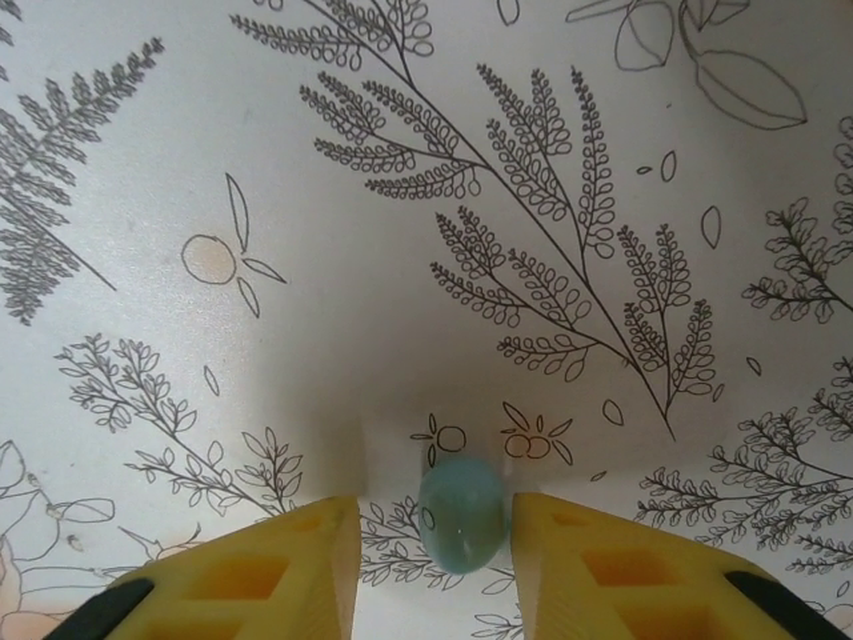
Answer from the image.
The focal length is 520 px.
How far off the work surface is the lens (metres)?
Around 0.082 meters
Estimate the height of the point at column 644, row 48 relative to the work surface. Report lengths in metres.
Around 0.000 meters
